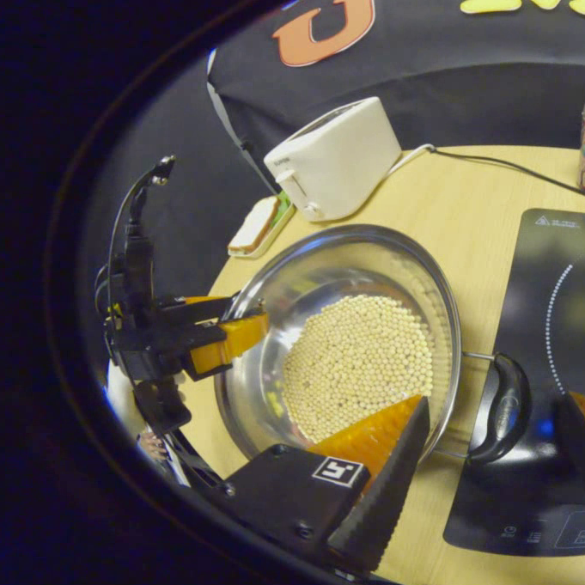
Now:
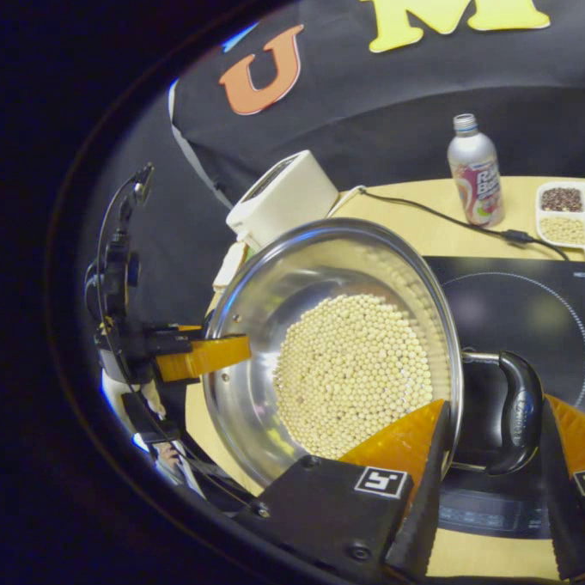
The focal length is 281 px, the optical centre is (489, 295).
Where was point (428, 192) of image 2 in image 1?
[520, 156]
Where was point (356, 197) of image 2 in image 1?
[423, 155]
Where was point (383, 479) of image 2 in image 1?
on the gripper
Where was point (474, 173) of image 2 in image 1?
out of view
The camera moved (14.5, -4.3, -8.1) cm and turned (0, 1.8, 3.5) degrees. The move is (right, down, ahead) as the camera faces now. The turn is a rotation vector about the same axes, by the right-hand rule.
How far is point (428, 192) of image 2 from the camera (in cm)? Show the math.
In image 1: (520, 156)
Lens distortion: too large to triangulate
Depth by eye: about 51.9 cm
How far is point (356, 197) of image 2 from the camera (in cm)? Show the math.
In image 1: (423, 155)
Lens distortion: too large to triangulate
Depth by eye: about 56.3 cm
